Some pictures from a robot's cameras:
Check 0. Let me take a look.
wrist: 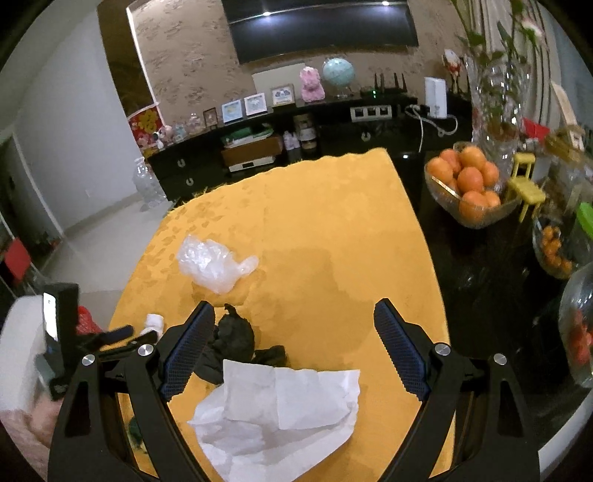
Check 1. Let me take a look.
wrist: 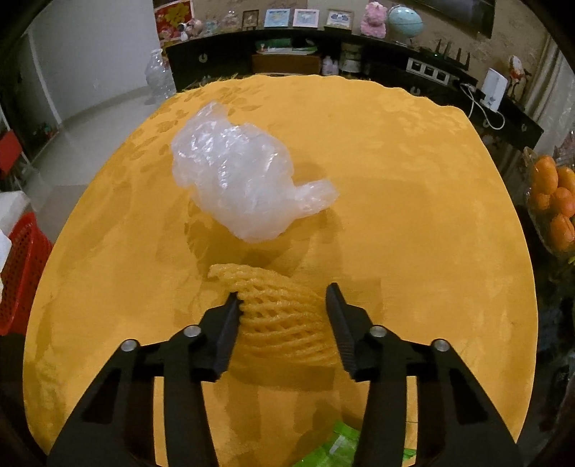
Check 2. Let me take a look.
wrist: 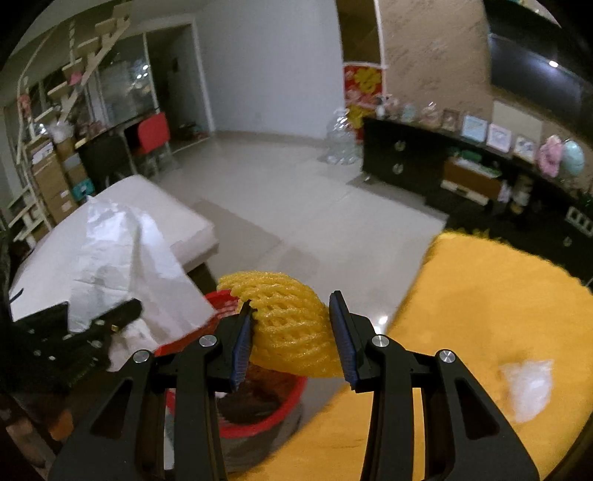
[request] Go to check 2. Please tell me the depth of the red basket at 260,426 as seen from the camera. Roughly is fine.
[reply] 18 cm
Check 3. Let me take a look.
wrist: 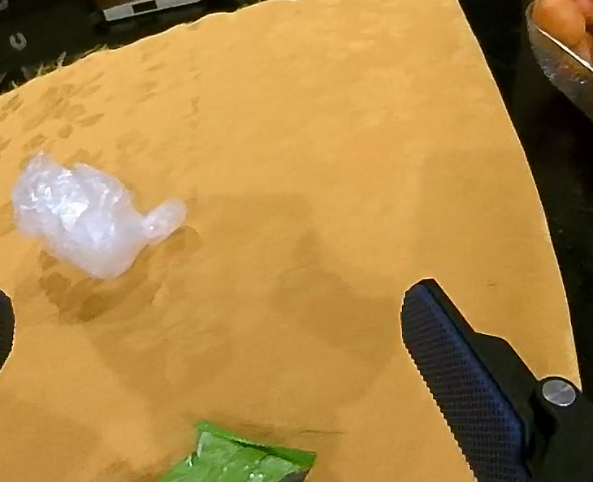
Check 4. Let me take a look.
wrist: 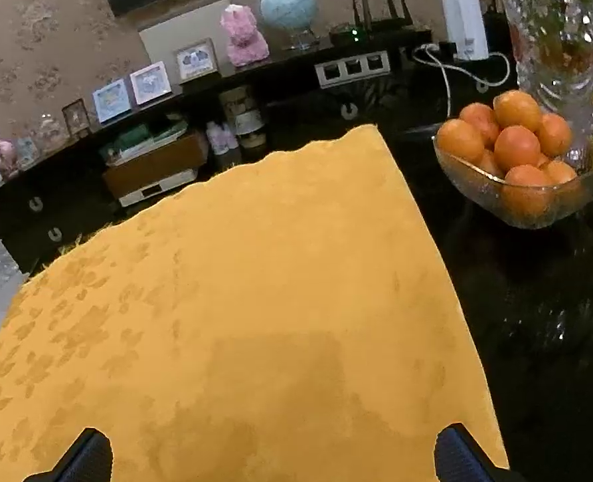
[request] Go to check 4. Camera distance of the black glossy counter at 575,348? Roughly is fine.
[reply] 24 cm
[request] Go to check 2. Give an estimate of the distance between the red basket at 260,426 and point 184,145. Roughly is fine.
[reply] 381 cm
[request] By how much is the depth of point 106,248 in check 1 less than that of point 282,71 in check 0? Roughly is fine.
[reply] 107 cm
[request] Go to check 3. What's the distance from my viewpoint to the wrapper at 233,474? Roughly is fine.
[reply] 21 cm
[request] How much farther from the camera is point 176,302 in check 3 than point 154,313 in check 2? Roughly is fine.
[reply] 13 cm
